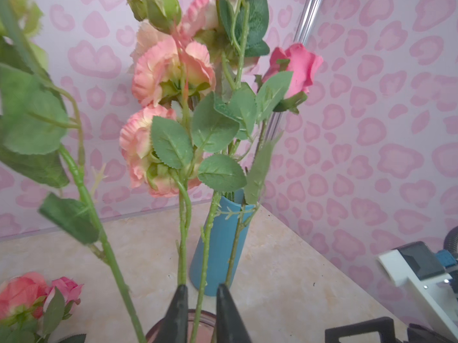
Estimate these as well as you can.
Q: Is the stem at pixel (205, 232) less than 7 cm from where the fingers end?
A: no
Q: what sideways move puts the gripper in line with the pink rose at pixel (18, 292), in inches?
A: To line the gripper up with the pink rose at pixel (18, 292), it needs to move 11 in left.
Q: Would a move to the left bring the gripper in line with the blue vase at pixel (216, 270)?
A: no
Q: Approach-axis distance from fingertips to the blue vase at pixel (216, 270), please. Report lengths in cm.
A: For the fingertips to be even with the blue vase at pixel (216, 270), the arm must advance 24 cm.
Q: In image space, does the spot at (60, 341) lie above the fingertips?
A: No.
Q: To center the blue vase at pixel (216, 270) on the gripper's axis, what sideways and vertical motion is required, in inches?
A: In the gripper's frame, pointing the fingers straight at the blue vase at pixel (216, 270) calls for a shift of 1 in right and 10 in down.
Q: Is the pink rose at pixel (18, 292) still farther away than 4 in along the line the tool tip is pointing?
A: yes
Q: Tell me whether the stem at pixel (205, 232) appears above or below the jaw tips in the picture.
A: In the picture, the stem at pixel (205, 232) is above the jaw tips.
